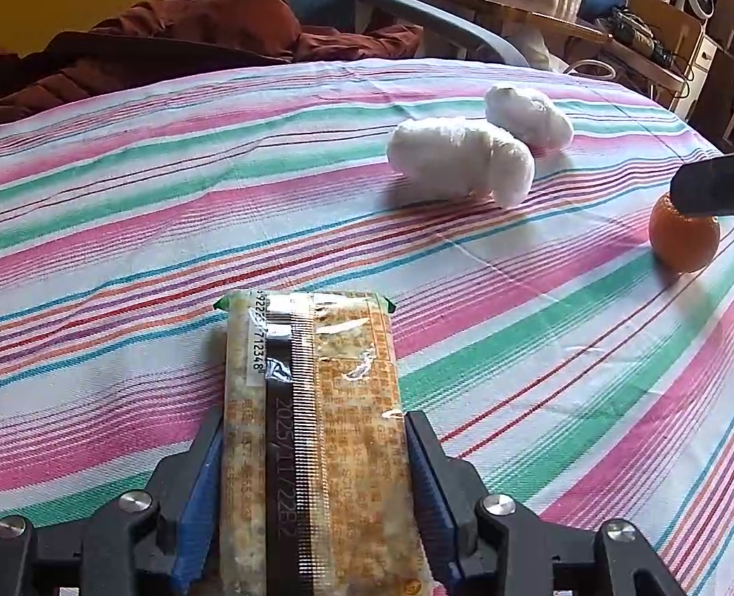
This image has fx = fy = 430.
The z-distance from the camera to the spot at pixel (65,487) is 9.2 cm.
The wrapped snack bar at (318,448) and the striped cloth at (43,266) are 13.9 cm apart.
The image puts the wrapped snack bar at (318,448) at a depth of 10.0 cm.
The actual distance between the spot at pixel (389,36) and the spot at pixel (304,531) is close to 58.4 cm.
